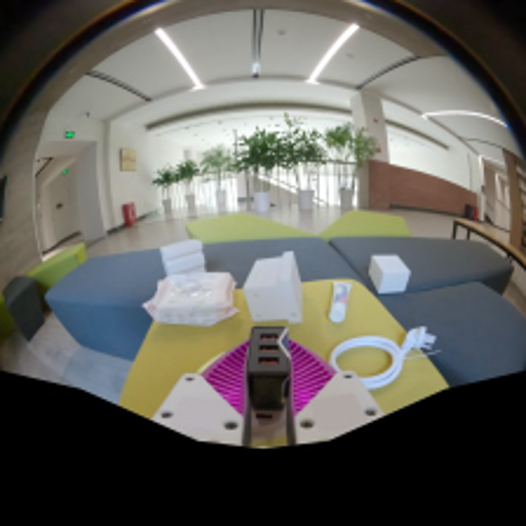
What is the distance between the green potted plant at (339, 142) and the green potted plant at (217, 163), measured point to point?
334.1 cm
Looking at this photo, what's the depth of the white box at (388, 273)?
41.4 cm
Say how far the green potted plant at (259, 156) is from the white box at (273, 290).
377.9 cm
